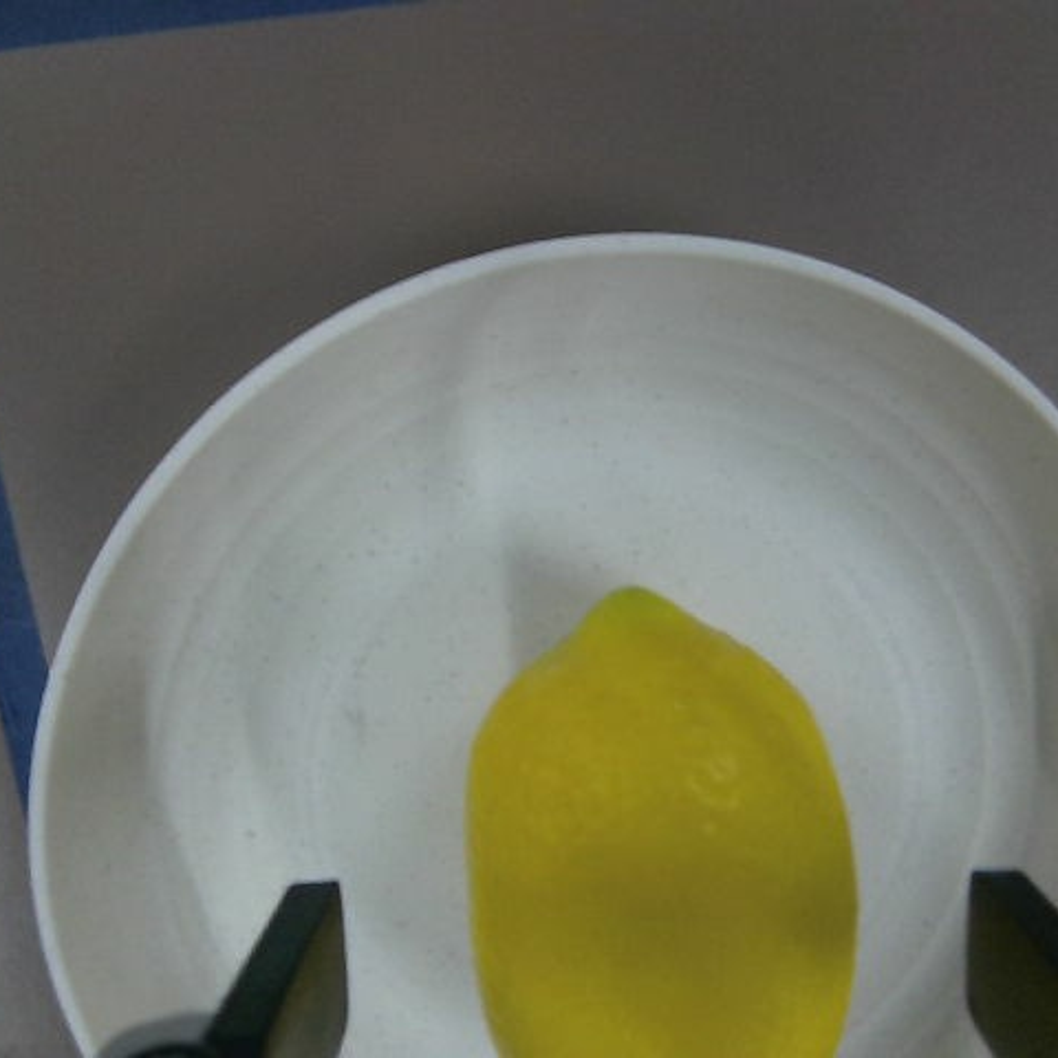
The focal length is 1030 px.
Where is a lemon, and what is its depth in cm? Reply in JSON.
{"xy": [664, 887], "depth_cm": 13.7}
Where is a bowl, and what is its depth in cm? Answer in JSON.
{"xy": [732, 428], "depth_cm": 18.5}
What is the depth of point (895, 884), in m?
0.202
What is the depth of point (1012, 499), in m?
0.183
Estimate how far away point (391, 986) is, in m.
0.194
